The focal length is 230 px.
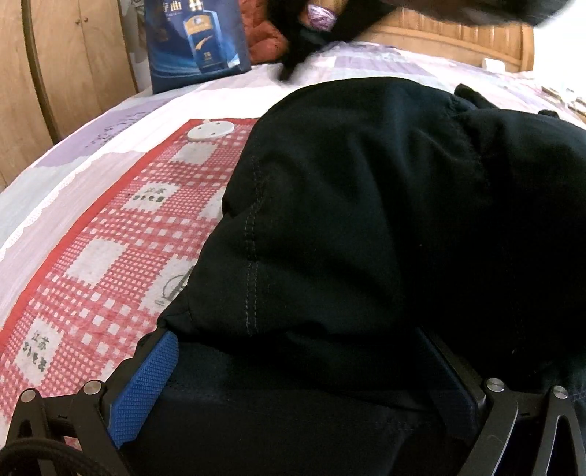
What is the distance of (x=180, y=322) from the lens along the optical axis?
9.0cm

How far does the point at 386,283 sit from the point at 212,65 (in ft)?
1.816

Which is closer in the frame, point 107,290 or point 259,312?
point 259,312

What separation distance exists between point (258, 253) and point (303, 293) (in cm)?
2.2

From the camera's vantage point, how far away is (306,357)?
8.0 centimetres

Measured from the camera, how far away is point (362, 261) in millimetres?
81

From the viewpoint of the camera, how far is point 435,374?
6.4 cm

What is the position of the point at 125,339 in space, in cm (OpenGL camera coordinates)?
(-9.2, -5.4, -9.7)

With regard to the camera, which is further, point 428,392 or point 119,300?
point 119,300

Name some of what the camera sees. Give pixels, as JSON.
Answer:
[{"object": "wooden headboard", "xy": [458, 40]}, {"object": "large dark navy garment", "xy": [366, 220]}, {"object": "red checked mat", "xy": [110, 256]}, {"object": "white round disc", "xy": [211, 131]}, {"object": "blue gift bag", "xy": [194, 40]}]

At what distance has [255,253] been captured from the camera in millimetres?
84

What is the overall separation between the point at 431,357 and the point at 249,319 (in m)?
0.072

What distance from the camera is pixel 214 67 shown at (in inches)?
15.08

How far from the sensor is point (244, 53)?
1.256 feet

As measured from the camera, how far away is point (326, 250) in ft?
0.263

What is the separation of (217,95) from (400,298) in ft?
1.303

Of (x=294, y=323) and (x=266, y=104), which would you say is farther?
(x=266, y=104)

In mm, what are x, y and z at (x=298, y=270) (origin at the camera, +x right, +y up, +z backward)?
(4, -9, -82)
